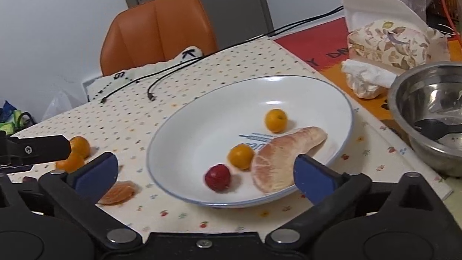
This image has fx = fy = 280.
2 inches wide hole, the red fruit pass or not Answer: yes
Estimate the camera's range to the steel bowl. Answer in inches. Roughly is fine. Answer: 8
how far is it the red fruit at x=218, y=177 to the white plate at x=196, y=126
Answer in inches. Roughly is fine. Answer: 4
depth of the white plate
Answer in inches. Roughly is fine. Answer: 13
